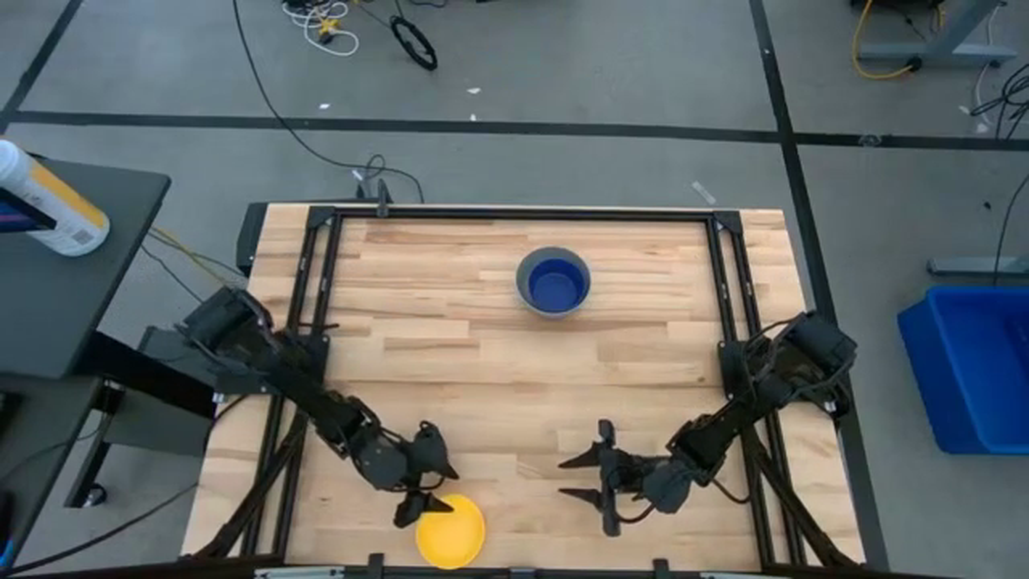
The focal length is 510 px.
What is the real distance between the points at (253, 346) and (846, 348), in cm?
83.1
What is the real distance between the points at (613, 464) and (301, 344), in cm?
58.6
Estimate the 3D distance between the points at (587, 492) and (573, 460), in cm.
5.9
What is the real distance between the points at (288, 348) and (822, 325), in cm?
82.4
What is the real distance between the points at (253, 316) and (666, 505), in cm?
63.6
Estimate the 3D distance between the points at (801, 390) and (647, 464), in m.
0.27
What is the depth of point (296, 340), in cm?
92.9
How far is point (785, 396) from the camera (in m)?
0.66
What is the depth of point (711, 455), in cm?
78.1
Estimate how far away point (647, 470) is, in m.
0.82
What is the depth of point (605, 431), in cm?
86.4
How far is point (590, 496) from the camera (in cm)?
82.8
